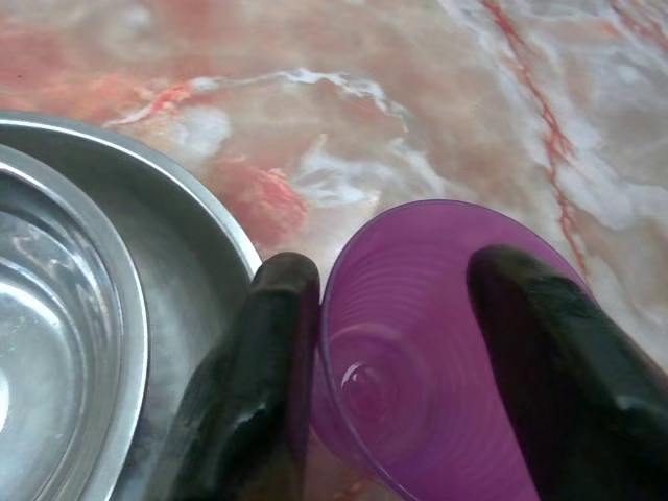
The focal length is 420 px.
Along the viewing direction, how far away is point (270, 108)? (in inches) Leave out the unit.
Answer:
8.8
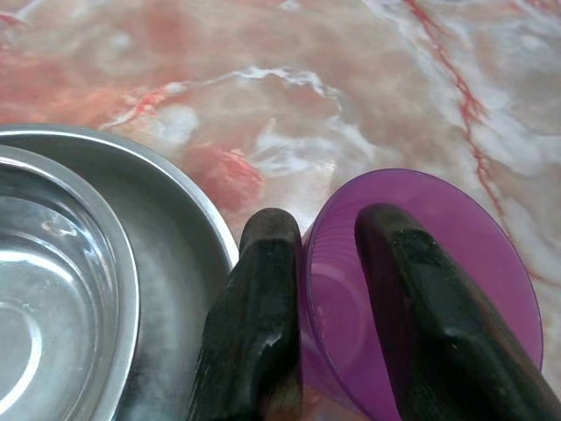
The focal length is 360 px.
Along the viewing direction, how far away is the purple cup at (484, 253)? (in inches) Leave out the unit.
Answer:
4.9
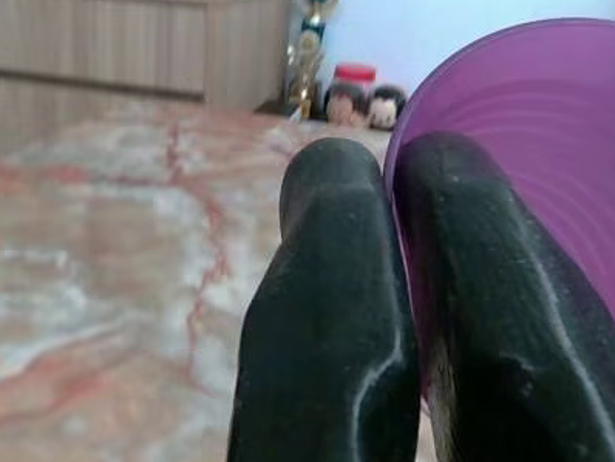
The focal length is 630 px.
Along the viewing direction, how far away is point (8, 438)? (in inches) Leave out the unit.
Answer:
12.3
